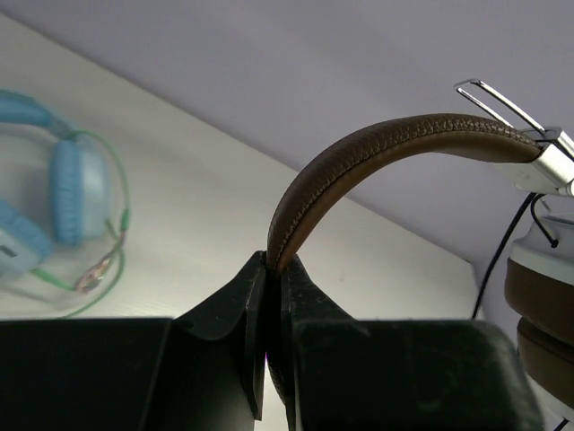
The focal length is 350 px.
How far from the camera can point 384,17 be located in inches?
17.38

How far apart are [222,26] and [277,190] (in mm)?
271

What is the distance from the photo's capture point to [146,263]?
440mm

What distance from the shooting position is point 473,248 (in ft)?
2.874

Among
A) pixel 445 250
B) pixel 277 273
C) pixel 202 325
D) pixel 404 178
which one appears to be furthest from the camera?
pixel 445 250

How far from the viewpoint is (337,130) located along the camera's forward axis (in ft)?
1.969

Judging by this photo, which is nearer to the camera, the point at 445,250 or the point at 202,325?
the point at 202,325

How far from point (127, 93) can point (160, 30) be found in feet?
0.367

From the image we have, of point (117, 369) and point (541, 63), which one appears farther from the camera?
point (541, 63)

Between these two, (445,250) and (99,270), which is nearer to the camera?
(99,270)

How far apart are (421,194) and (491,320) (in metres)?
0.385

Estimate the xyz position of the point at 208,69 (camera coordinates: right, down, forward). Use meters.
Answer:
(-0.122, -0.226, 0.524)

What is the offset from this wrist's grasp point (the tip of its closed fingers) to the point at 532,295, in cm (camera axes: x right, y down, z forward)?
(11.5, 1.8, 0.6)

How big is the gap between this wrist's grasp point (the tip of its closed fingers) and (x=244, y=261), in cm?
38.1

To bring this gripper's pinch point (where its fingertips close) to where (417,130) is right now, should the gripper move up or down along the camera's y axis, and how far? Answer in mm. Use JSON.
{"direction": "up", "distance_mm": 46}

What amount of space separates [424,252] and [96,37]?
2.472ft

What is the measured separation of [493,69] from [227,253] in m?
0.459

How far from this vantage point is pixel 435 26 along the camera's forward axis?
44.5 cm

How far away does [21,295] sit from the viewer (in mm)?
352

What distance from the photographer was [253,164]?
0.623m

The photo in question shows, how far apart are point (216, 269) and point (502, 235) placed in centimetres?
68.9

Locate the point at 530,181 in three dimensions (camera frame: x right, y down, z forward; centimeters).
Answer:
(10.0, -1.6, 14.4)

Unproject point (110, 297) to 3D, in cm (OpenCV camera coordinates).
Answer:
(-20.5, 8.8, 39.9)

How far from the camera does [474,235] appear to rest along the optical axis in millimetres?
830

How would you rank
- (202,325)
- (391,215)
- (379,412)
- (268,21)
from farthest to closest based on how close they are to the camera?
1. (391,215)
2. (268,21)
3. (202,325)
4. (379,412)

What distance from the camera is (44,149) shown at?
1.364 feet

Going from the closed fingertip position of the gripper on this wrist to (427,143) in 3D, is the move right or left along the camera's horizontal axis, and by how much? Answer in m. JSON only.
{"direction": "right", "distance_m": 0.052}
